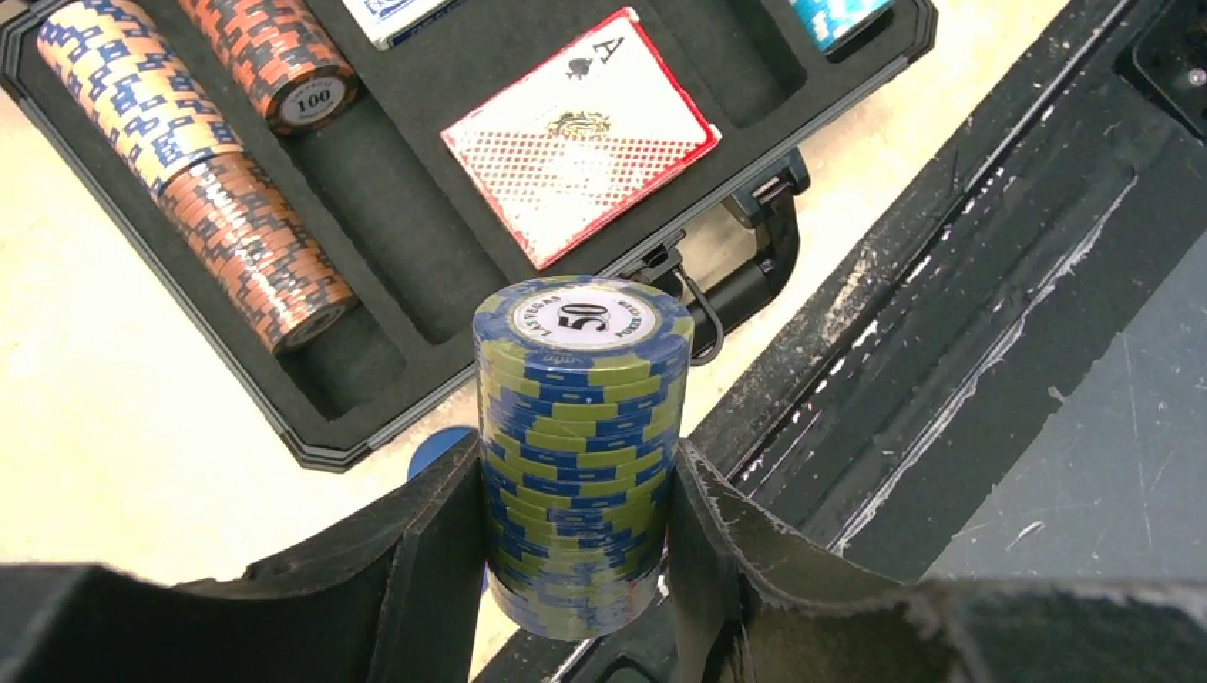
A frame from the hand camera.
Input: Not the length, the width: how wide is the red card deck?
[A] 3.5 inches
[B] 5.6 inches
Output: A
